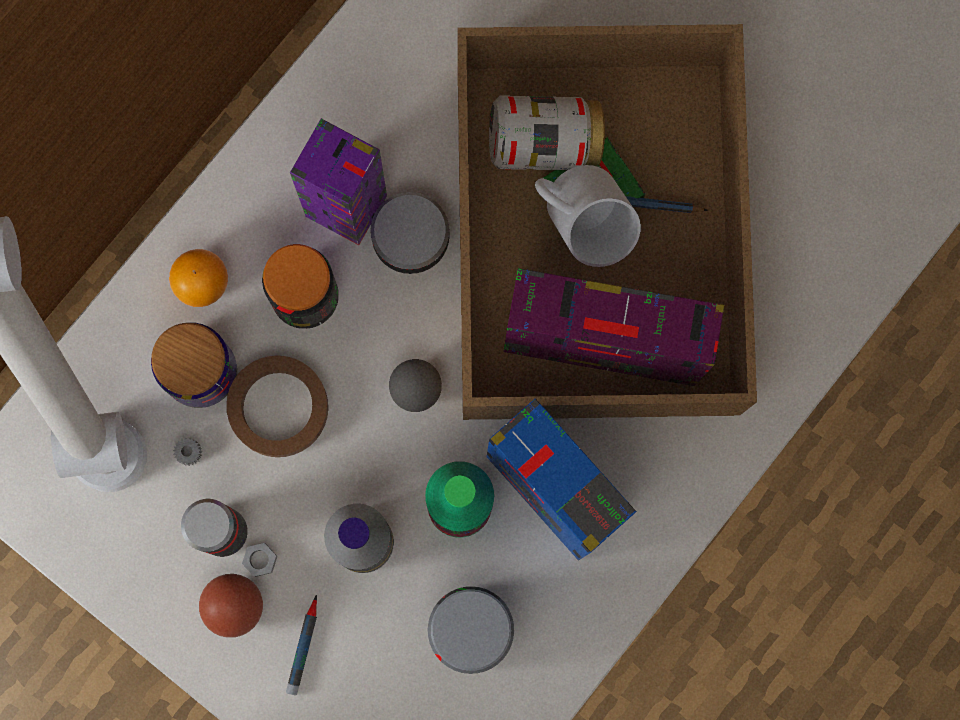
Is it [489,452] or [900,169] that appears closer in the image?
[489,452]

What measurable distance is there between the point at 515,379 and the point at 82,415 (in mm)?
486

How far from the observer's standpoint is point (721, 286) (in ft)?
6.792

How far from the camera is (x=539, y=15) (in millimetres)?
2115

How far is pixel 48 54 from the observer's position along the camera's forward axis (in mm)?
2036

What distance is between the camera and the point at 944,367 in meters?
2.679

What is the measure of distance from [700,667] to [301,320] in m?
0.914

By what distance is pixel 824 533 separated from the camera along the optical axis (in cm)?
264.3

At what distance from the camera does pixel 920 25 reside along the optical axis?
2.118m

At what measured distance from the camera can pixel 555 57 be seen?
6.776 ft

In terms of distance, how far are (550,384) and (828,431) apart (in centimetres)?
74.2

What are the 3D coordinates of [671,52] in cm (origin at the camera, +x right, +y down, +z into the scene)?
(20.8, -33.3, 205.5)

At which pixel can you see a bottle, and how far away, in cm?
[359, 538], 183.8 cm

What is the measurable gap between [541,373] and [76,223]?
774mm

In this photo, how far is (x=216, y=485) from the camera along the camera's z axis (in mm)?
2036

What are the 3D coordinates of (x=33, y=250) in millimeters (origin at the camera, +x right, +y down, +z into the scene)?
(-572, -140, 2429)

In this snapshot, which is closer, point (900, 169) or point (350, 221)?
point (350, 221)

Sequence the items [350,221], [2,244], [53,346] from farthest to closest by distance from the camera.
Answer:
[350,221], [53,346], [2,244]
